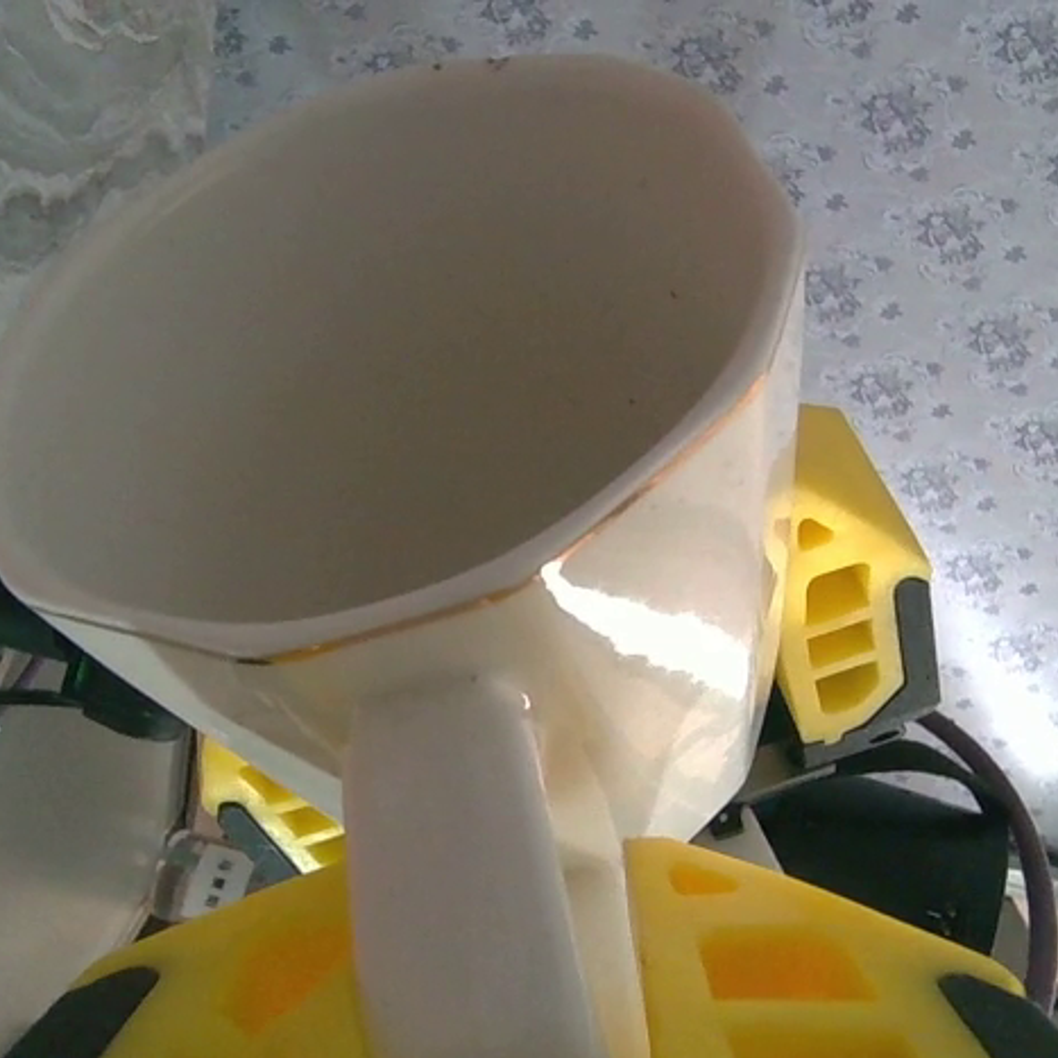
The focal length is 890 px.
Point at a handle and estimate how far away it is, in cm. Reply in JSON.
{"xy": [470, 979], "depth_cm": 5.3}
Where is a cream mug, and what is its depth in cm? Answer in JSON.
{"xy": [379, 440], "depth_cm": 13.4}
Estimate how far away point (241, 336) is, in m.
0.118
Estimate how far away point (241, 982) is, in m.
0.066
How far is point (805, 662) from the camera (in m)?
0.153
